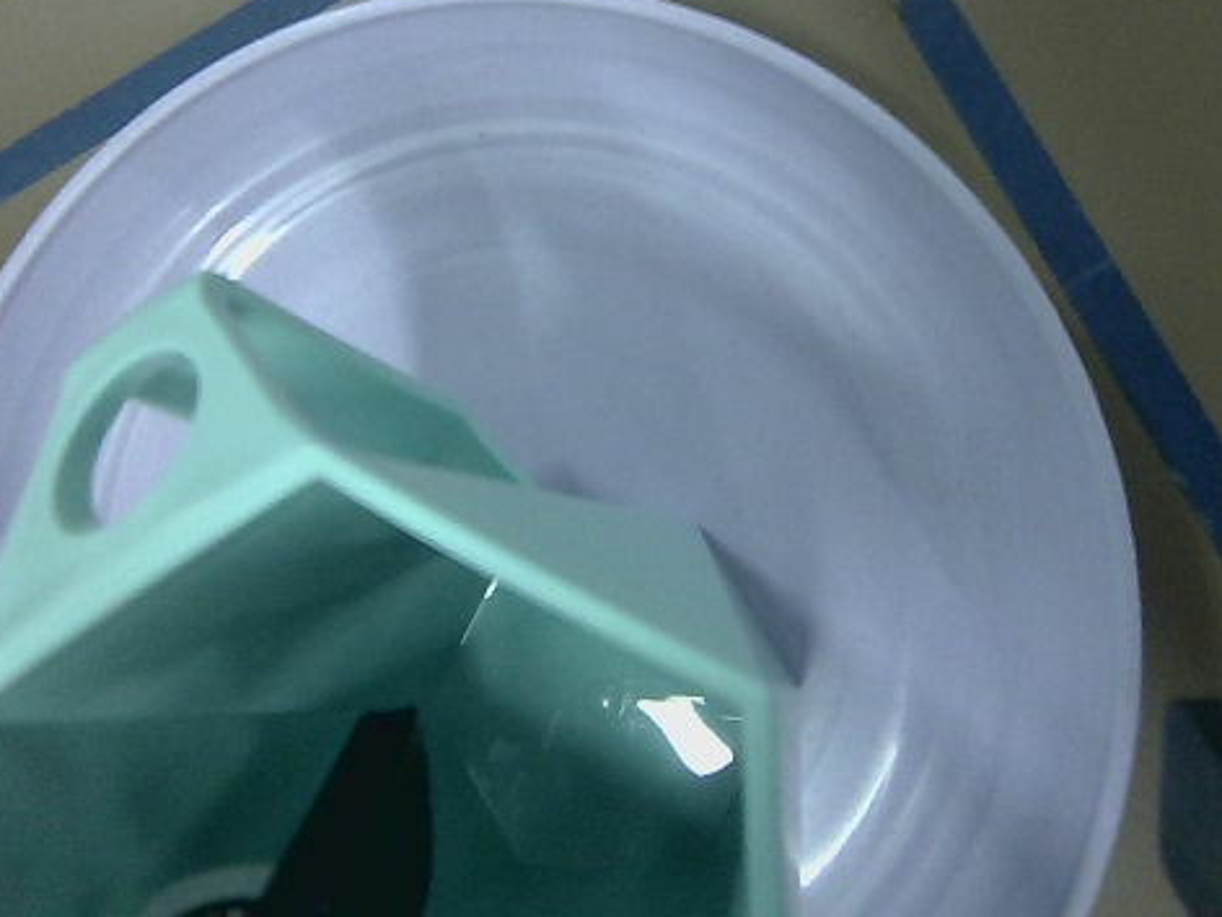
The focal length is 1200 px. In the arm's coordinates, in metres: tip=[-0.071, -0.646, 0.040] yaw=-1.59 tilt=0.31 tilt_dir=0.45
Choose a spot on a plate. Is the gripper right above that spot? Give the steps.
Plate: pixel (689, 275)
Where the gripper would land: (803, 688)
Offset right in the picture ≈ -0.017 m
Offset up in the picture ≈ 0.068 m
Picture right, in the arm's axes = (cos(yaw), sin(yaw)) = (cos(-1.59), sin(-1.59)) = (-0.019, -1.000)
Picture up, in the arm's axes = (-sin(yaw), cos(yaw)) = (1.000, -0.019)
Move = offset right × picture right + offset up × picture up = -0.017 × (-0.019, -1.000) + 0.068 × (1.000, -0.019) = (0.068, 0.016) m
New position = tip + move = (-0.071, -0.646) + (0.068, 0.016) = (-0.003, -0.630) m
Length of the move = √(0.068² + 0.016²) = 0.070 m
Lined up (within 0.02 m)? 0.070 ≥ 0.02, so no
